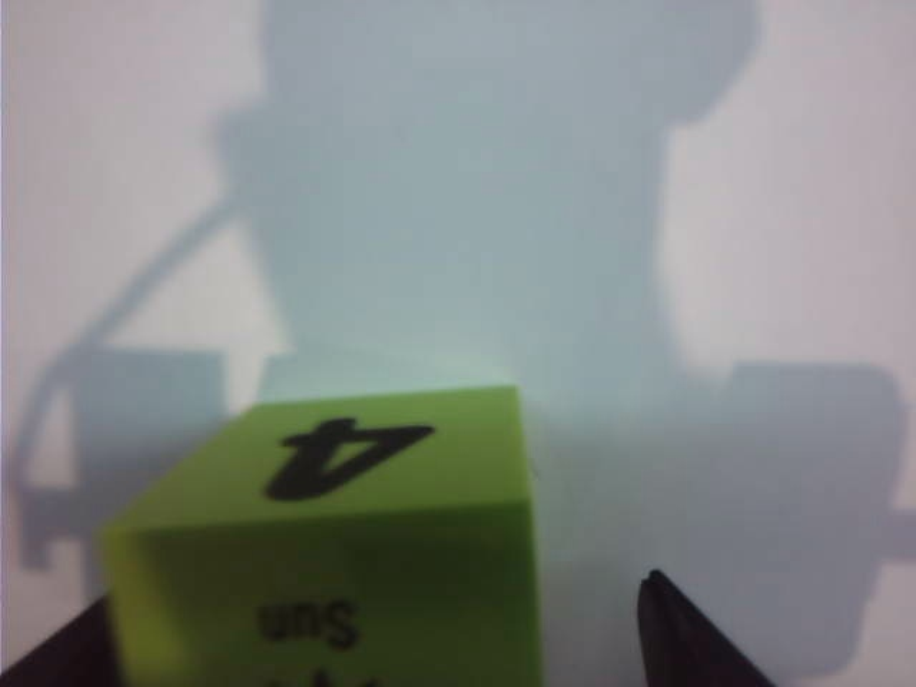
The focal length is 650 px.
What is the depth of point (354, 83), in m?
0.12
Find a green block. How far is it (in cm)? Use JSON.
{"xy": [341, 543], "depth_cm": 7.2}
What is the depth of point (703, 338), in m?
0.12
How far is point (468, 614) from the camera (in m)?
0.07
